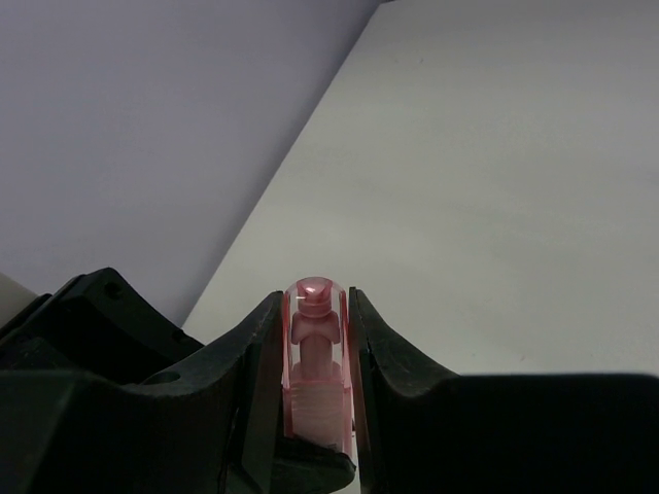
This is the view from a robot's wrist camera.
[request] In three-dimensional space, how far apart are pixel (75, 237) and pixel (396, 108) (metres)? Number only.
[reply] 0.458
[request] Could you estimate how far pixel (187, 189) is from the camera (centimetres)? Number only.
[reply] 60.8
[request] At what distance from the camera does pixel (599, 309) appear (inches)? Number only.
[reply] 11.0
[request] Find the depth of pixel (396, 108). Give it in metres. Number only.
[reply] 0.520
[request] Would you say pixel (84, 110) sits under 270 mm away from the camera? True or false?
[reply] False.
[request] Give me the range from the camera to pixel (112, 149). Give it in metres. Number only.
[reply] 0.536
